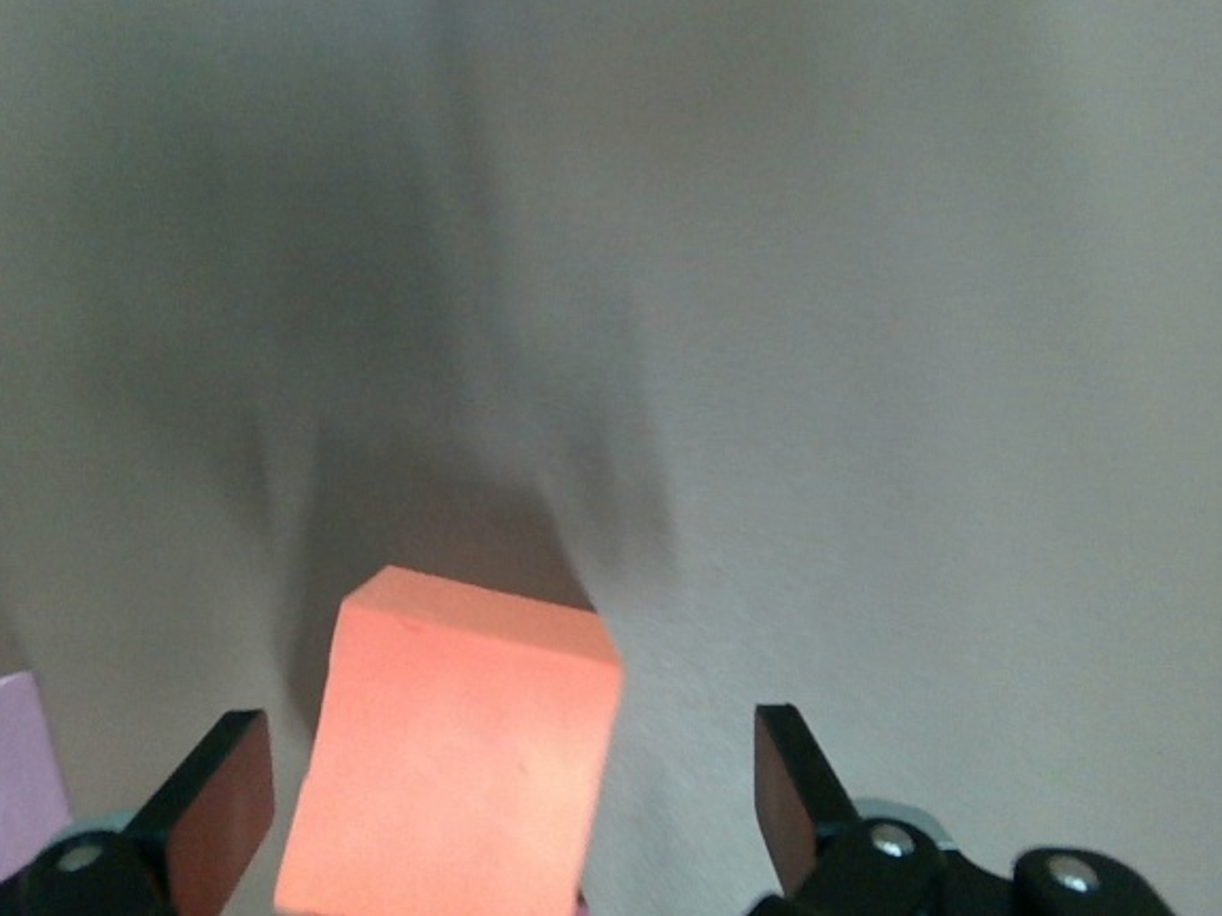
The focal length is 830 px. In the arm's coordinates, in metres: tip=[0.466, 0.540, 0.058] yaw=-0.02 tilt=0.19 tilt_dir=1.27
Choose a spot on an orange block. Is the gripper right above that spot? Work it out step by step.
Orange block: at (447, 802)
Where the gripper would land: (513, 717)
Error right in the picture ≈ -0.013 m
Error up in the picture ≈ -0.015 m
Picture right, in the arm's axes = (cos(yaw), sin(yaw)) = (cos(-0.02), sin(-0.02)) = (1.000, -0.020)
Picture up, in the arm's axes = (-sin(yaw), cos(yaw)) = (0.020, 1.000)
Move = error right * picture right + error up * picture up = -0.013 * (1.000, -0.020) + (-0.015) * (0.020, 1.000) = (-0.013, -0.015) m
New position = tip + move = (0.466, 0.540) + (-0.013, -0.015) = (0.453, 0.525) m
Length of the move = sqrt((-0.013)^2 + (-0.015)^2) = 0.01985 m
Lined up (within 0.02 m)? 0.01985 < 0.02, so yes
